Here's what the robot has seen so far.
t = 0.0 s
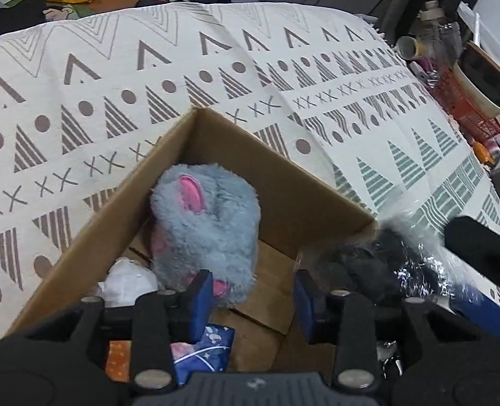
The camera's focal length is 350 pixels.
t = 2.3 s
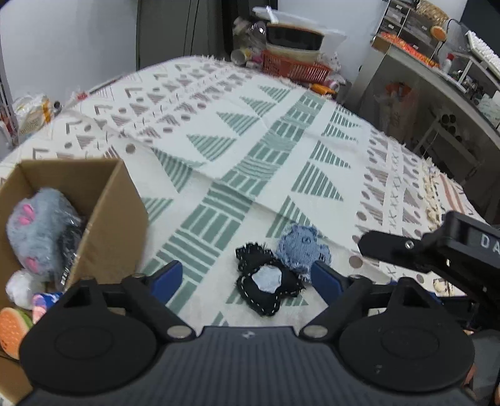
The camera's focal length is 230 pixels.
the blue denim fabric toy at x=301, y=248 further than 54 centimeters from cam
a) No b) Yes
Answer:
a
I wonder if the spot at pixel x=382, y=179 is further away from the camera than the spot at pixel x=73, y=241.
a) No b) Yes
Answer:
b
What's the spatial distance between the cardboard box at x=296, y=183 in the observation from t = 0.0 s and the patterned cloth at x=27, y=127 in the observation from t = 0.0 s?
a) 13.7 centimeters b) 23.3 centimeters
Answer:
b
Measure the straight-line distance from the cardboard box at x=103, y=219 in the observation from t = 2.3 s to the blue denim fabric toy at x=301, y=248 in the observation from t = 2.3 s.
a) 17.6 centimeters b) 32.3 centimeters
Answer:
a
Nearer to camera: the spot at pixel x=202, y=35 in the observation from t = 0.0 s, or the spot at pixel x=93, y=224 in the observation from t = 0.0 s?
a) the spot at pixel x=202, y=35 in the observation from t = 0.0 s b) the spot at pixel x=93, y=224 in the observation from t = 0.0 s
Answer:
b
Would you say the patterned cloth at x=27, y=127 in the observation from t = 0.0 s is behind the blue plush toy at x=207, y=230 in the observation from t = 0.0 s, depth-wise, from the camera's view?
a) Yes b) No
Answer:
a
